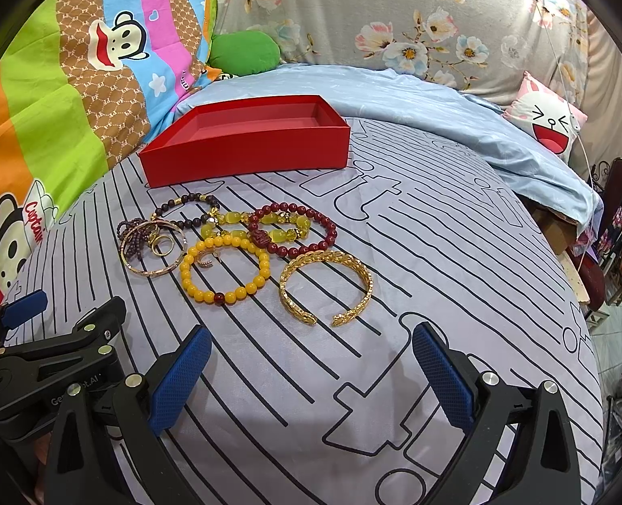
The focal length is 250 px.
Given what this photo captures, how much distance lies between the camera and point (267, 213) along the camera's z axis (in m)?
0.20

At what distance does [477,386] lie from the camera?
0.197 ft

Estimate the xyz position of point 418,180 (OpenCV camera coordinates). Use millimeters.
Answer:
(126, -86, 267)

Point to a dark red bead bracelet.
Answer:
[307,233]

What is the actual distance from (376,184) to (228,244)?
0.537 ft

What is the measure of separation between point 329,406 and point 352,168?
0.804ft

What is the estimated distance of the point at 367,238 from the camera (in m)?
0.20

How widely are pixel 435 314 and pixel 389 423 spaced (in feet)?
0.25

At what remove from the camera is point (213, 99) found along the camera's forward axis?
1.563ft

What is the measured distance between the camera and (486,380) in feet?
0.19

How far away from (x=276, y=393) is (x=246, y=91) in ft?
2.04

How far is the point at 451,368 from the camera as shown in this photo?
72 mm

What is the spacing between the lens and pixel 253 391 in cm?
11.2

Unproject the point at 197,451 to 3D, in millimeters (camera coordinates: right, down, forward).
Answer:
(-57, 98, 84)

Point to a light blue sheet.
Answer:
[452, 116]

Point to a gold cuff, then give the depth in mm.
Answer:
[326,287], 162 mm

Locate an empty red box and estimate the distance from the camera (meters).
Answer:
[246,149], 0.243 meters

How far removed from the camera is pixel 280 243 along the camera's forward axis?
0.19 metres

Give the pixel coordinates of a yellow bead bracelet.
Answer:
(225, 269)

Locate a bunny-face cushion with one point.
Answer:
(546, 116)

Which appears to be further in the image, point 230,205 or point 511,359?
point 230,205

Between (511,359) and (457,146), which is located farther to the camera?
(457,146)

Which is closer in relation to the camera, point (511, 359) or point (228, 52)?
point (511, 359)
